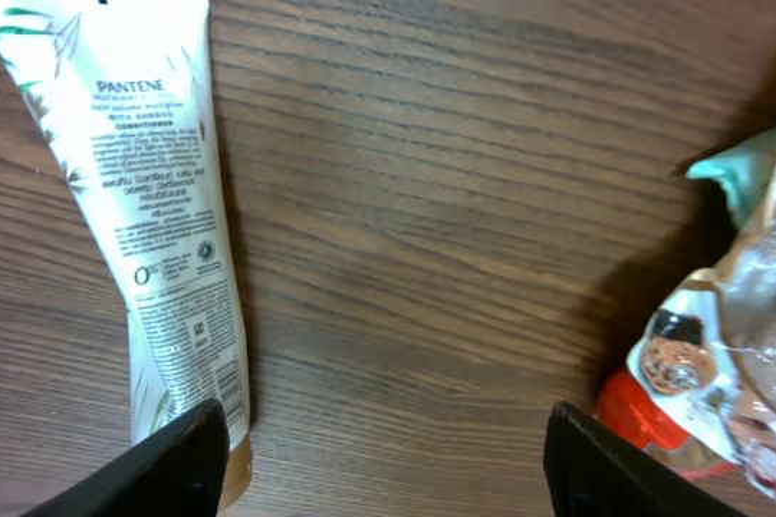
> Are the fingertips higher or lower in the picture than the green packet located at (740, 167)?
lower
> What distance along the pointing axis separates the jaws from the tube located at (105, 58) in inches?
4.0
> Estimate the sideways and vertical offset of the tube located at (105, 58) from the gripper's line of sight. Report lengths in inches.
3.8 to the left, 2.6 up
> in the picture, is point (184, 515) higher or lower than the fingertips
lower
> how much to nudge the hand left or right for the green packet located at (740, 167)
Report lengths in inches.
6.6 to the right
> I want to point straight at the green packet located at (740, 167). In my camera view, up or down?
up
